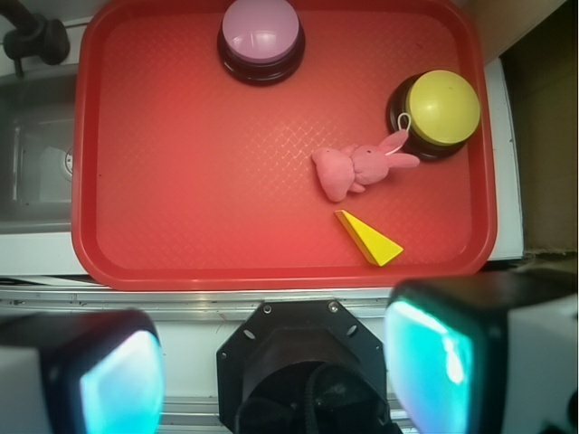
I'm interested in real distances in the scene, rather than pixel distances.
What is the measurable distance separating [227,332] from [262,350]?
0.048 m

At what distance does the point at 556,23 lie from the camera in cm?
24.4

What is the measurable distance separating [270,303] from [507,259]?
0.257m

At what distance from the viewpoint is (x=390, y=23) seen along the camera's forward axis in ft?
1.009

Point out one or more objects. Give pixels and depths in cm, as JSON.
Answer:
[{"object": "curved faucet", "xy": [32, 35], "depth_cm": 26.6}, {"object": "grey sink basin", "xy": [32, 163], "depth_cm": 29.3}, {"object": "red tray", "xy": [180, 199], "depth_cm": 29.2}, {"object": "small pink plush bunny", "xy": [357, 166], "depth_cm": 26.4}, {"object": "yellow cheese wedge", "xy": [369, 238], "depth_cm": 26.5}, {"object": "pink button", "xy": [261, 35], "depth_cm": 26.8}]

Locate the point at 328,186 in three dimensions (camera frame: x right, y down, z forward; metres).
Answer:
(0.049, -0.031, 0.271)

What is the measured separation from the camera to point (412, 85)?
10.56 inches

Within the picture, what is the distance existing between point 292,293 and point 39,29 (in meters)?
0.365

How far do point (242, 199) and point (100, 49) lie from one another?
0.221 metres

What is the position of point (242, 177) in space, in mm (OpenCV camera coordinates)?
(-32, -43, 295)

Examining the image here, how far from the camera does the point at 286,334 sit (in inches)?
10.20

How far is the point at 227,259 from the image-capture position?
11.46 inches

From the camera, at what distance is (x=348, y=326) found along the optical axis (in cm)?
27.0

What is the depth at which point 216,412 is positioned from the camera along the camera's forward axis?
0.283m

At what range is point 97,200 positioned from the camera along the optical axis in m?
0.292
